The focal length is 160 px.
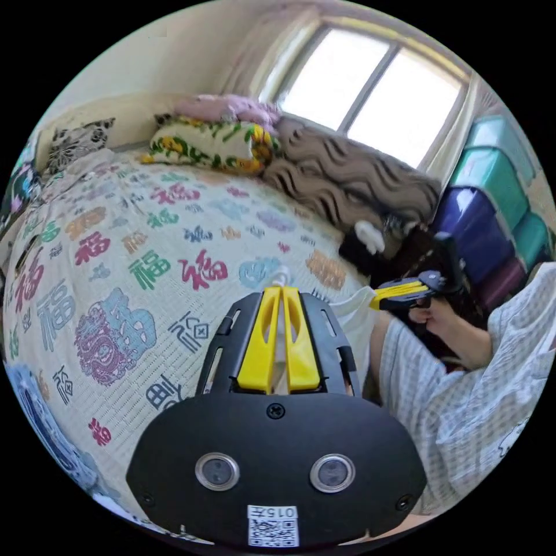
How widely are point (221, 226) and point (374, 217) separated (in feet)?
2.744

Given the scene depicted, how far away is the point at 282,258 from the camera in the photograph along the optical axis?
0.509 m

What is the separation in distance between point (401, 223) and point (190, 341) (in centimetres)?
112.8

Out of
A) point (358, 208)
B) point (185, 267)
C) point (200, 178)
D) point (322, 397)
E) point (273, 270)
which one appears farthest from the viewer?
point (358, 208)

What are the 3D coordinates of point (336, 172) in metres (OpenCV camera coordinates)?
(0.335, -0.646, 0.786)

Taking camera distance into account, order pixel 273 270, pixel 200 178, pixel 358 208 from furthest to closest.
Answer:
pixel 358 208 > pixel 200 178 > pixel 273 270

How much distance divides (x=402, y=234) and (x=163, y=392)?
1.198 metres

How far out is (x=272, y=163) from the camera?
93.6cm

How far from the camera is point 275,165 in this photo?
0.919 meters

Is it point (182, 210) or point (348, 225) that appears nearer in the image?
point (182, 210)

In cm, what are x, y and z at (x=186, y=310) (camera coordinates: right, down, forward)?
(-18.5, 5.2, 29.0)

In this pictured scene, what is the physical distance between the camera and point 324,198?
0.876m

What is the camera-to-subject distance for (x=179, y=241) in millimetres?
382

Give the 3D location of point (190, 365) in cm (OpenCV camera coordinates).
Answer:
(-15.2, 14.0, 23.4)

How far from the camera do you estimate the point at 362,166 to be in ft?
2.310

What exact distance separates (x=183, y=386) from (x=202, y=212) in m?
0.517

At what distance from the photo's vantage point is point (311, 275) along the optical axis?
510 millimetres

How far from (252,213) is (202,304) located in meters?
0.458

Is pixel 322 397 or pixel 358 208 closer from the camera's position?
pixel 322 397

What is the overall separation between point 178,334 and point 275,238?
1.419 feet

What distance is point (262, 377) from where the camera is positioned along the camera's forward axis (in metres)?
0.062

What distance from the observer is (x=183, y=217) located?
44.6 cm

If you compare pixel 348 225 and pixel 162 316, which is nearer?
pixel 162 316
